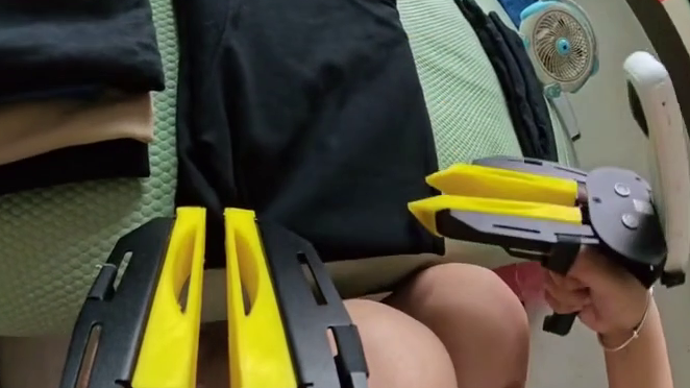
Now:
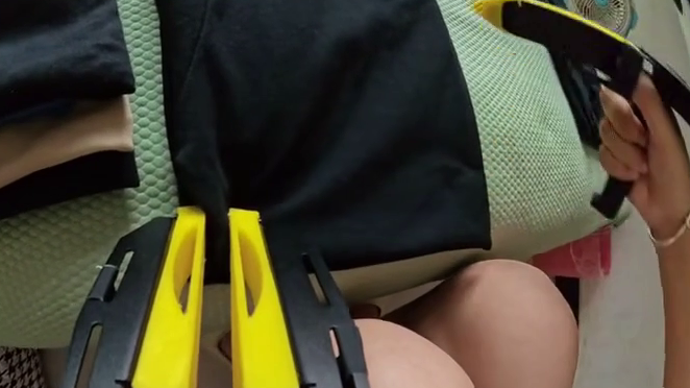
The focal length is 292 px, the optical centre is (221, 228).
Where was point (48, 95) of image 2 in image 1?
[92, 77]
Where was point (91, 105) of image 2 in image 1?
[120, 95]
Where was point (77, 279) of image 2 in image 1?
[77, 260]
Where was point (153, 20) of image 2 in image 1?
[170, 31]
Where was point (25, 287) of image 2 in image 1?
[21, 266]
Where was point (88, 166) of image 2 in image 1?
[109, 150]
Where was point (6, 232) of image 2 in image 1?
[9, 207]
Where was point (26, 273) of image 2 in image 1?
[24, 251]
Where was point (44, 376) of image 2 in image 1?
out of view
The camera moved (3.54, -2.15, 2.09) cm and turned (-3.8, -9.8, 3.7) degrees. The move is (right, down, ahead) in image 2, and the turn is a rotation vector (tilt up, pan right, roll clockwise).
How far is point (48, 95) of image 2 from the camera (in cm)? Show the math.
In image 1: (92, 77)
Lens distortion: too large to triangulate
Depth by eye ~ 12.5 cm
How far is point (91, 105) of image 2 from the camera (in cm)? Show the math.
In image 1: (120, 95)
Lens distortion: too large to triangulate
Depth by eye ~ 15.0 cm
